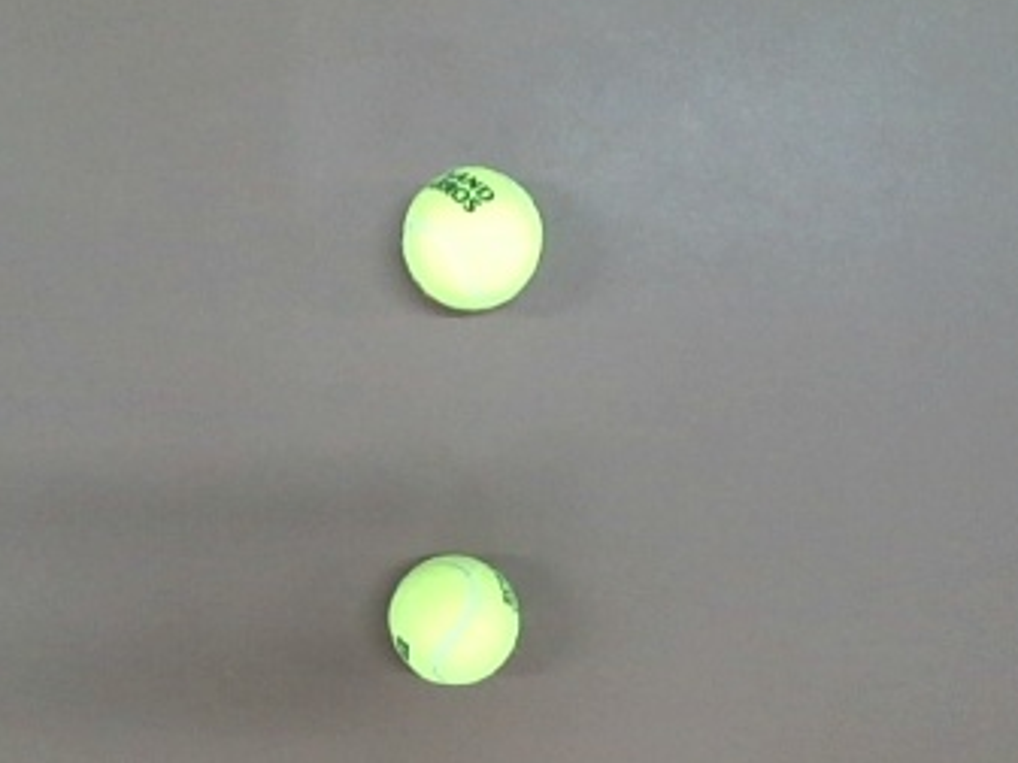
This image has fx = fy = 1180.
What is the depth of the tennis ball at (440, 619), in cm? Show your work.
True size: about 6.7 cm
Endpoints: (389, 619), (519, 619)
Size in the image = 519 - 389 = 130 px
Depth = focal length * true size / size in the image = 1180 * 6.7 / 130 = 60.8 cm
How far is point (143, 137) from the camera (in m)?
0.595
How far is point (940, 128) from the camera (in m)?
0.583
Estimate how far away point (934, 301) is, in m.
0.602
